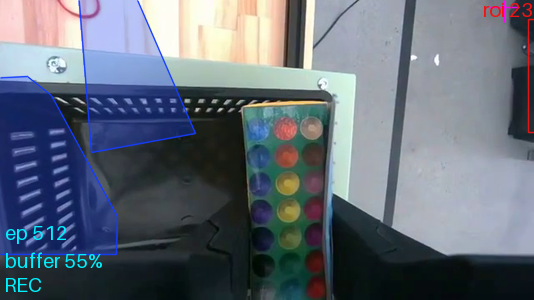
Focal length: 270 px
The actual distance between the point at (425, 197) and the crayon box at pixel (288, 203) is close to 180 centimetres.
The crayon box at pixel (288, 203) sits 8 centimetres from the camera.
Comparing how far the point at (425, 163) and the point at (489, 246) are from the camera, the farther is the point at (489, 246).
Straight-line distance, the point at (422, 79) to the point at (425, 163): 48 centimetres.
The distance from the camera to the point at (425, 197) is 159 centimetres.
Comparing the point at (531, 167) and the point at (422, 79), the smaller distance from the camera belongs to the point at (422, 79).
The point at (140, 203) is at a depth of 17 centimetres.
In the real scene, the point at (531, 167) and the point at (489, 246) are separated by 63 centimetres, point to point.
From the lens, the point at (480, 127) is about 167 centimetres away.
